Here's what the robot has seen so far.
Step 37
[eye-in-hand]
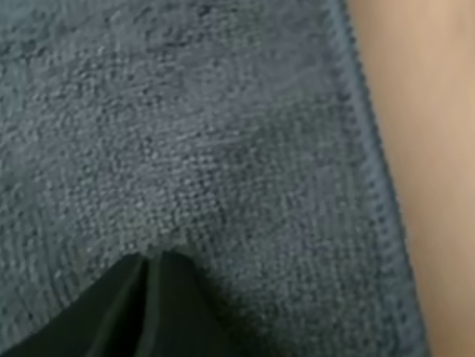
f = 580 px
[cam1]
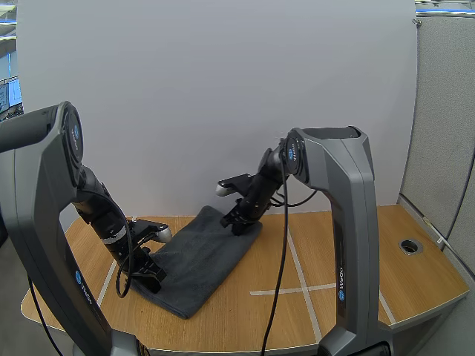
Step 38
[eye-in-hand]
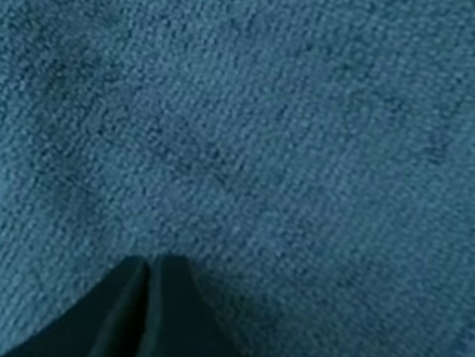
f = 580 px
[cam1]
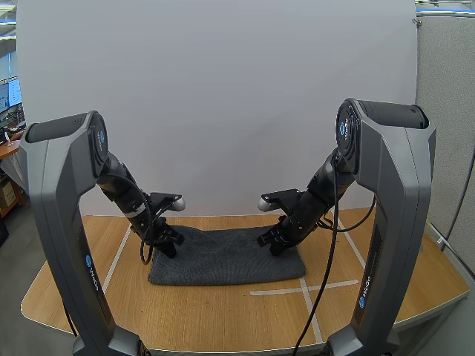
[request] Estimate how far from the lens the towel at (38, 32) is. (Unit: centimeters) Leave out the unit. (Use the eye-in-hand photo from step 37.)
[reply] 12.1
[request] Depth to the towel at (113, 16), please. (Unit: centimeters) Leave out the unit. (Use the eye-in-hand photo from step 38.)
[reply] 12.7
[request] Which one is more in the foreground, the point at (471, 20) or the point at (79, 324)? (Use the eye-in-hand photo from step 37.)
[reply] point at (79, 324)
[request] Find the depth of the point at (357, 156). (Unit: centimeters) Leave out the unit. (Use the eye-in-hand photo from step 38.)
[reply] 11.7
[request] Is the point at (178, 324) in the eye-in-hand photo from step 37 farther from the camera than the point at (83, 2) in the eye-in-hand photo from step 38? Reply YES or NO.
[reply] NO
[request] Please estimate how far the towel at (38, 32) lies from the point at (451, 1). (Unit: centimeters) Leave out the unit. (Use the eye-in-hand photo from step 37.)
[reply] 8.8
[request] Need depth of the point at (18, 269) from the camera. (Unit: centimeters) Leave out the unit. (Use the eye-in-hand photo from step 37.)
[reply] 11.8
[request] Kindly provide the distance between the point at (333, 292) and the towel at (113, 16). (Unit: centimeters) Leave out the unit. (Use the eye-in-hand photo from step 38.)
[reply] 7.6
